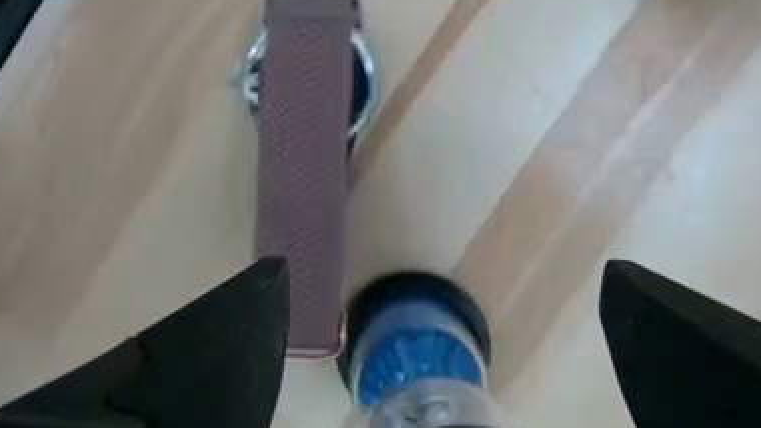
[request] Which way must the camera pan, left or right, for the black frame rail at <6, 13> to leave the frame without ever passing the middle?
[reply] right
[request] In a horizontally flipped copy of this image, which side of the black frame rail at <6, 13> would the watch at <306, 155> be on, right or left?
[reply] left
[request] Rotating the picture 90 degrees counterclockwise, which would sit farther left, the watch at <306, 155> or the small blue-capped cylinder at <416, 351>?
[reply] the watch
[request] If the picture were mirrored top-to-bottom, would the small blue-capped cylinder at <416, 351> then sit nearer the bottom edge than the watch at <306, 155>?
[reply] no
